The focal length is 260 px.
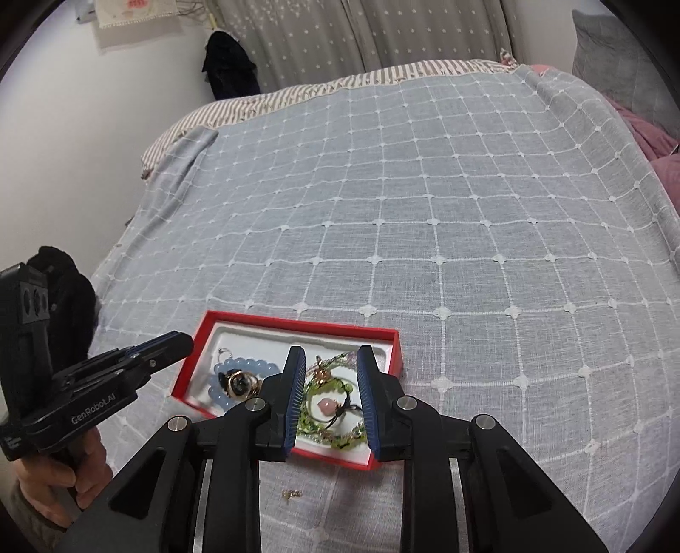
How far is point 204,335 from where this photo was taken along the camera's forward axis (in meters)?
0.229

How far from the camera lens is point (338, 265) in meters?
0.309

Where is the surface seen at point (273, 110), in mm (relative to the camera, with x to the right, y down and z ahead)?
(-199, -595, 719)

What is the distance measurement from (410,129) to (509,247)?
0.392 meters

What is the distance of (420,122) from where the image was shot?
1.591ft

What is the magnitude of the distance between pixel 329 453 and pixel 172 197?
825 mm

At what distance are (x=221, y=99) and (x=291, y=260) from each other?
265.8 centimetres

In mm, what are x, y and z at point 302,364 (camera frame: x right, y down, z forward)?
(-13, 34, 113)

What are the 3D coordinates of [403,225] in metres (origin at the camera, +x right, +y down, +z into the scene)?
(0.094, -0.082, 0.330)

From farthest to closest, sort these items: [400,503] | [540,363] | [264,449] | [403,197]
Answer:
[403,197], [540,363], [400,503], [264,449]

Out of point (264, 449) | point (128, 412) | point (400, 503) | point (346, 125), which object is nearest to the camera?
point (264, 449)

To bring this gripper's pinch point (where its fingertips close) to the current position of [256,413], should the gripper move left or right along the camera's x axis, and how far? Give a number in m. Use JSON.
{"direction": "left", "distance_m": 0.025}

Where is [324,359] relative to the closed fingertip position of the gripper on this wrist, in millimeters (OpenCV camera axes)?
(-7, 18, 63)

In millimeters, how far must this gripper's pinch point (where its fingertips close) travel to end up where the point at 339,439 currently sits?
64

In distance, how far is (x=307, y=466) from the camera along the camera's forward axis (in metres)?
0.174

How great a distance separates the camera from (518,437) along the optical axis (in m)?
0.134

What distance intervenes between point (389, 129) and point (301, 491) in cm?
65.6

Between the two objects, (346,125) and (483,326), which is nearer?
(483,326)

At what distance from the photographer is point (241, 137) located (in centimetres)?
73.2

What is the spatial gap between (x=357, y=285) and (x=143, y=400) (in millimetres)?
313

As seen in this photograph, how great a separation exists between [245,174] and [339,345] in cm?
63.2

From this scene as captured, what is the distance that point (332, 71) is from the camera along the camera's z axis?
171.0 cm

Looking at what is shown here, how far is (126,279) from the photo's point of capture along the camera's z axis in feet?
1.619

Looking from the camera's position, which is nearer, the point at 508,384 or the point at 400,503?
the point at 400,503

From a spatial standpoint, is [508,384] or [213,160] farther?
[213,160]

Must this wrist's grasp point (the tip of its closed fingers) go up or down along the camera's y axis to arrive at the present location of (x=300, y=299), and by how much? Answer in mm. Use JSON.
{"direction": "up", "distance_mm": 23}

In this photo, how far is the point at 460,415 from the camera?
166mm
